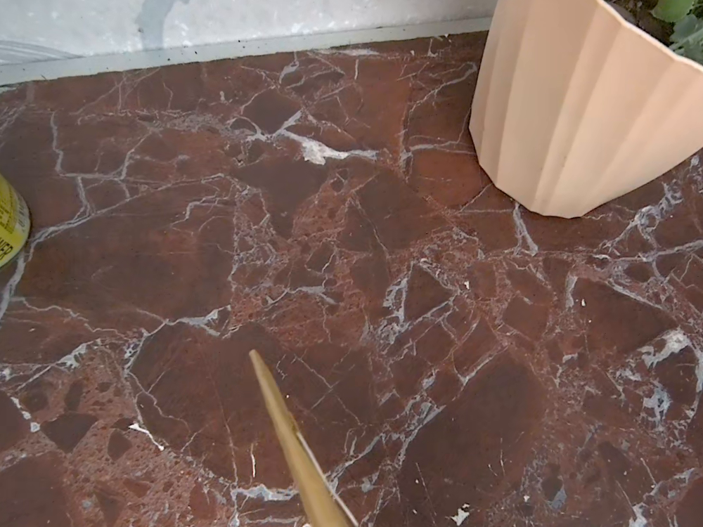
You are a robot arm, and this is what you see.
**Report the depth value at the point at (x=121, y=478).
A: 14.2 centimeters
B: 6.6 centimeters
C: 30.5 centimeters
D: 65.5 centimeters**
C

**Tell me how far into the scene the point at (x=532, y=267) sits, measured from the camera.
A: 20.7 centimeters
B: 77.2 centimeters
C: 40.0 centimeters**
C

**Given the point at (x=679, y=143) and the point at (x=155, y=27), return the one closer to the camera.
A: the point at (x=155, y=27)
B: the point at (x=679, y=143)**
B

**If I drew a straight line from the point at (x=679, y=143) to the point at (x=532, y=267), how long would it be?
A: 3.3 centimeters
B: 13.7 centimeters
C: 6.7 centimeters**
B

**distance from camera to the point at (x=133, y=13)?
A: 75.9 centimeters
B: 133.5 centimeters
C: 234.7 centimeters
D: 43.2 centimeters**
D

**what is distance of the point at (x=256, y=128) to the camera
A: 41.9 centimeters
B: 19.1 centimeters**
A

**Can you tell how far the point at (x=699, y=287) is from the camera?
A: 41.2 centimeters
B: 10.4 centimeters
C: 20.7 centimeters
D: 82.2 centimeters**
A

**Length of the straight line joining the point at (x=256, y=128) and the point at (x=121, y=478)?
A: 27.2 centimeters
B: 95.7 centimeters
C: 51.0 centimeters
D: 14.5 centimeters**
A

